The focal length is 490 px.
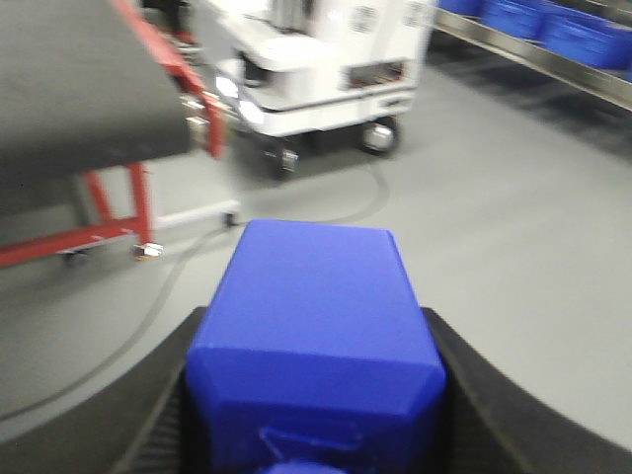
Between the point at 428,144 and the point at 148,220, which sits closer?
the point at 148,220

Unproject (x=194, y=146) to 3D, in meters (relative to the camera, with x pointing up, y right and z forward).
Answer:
(0.117, -0.195, 0.784)

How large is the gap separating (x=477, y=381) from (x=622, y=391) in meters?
1.539

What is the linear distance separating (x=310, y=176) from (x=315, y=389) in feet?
6.601

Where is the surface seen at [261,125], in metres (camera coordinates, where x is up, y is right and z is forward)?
(0.359, -0.208, 1.867)

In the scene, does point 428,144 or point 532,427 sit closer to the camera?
point 532,427

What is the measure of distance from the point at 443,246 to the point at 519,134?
3.726ft

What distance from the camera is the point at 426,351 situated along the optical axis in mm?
94

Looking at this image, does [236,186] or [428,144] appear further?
[428,144]

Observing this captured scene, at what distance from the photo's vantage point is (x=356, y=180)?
2.091 m

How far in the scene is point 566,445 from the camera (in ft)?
0.229

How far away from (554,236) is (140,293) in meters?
1.502

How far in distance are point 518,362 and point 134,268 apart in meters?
1.182

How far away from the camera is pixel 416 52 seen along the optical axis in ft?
6.467

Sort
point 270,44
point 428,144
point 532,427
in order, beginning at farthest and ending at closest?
point 428,144 → point 270,44 → point 532,427

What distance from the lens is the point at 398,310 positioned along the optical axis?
10.6 cm

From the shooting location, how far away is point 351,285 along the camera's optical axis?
0.113 m

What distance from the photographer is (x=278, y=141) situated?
1.954 metres

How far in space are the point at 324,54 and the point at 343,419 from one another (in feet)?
5.841

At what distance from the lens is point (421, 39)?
194.1cm

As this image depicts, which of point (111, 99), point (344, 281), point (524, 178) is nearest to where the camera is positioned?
point (344, 281)

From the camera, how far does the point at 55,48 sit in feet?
2.679

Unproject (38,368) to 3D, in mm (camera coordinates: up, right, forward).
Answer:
(-378, -703, 1246)
